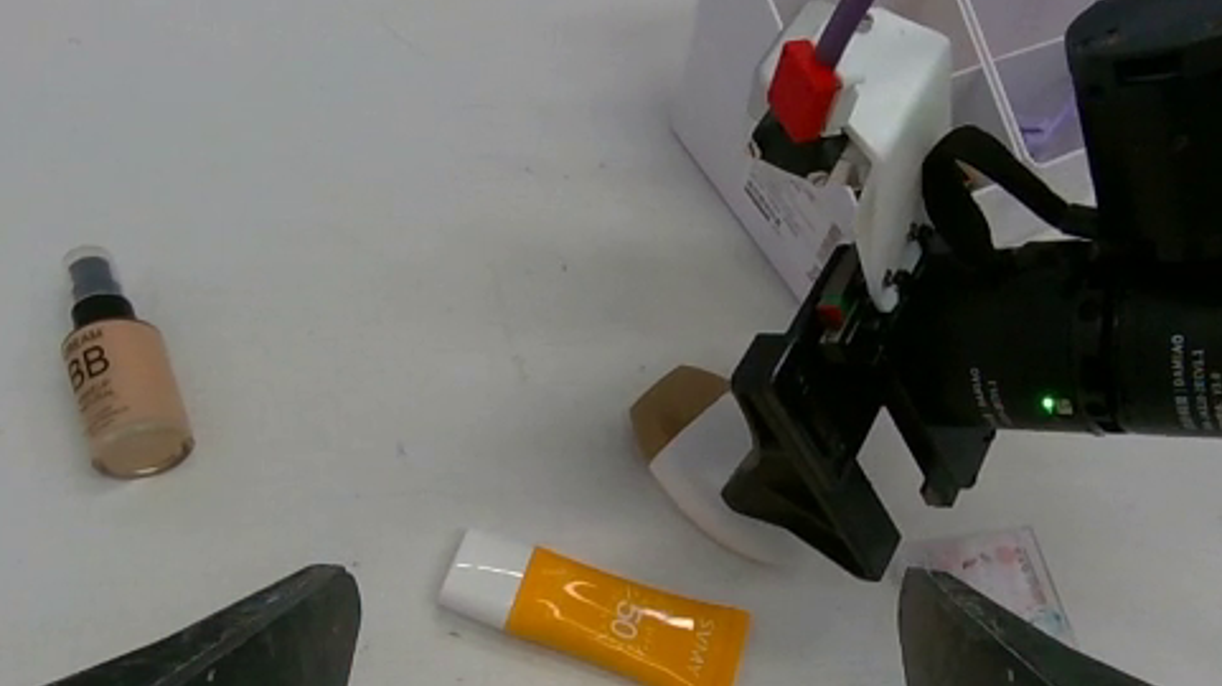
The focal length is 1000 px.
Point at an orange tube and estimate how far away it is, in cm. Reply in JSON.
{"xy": [603, 628], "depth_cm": 37.6}
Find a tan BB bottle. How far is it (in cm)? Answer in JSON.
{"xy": [123, 379], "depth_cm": 36.6}
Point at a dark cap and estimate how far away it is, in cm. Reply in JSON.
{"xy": [97, 285], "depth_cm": 39.2}
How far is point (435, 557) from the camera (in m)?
0.395
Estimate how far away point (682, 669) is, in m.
0.380
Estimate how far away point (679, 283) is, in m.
0.475
